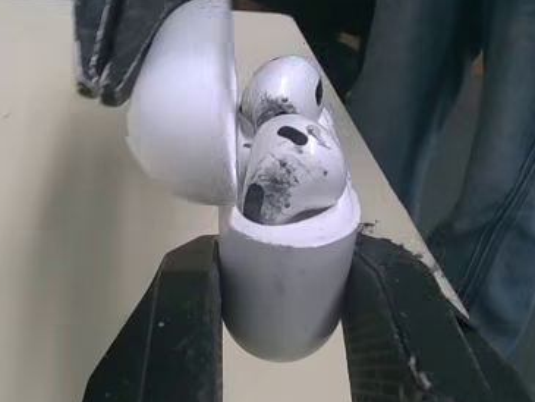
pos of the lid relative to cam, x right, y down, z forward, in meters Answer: (-0.007, -0.014, 0.077)
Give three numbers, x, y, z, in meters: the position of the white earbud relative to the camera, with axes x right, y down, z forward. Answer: (0.008, -0.004, 0.076)
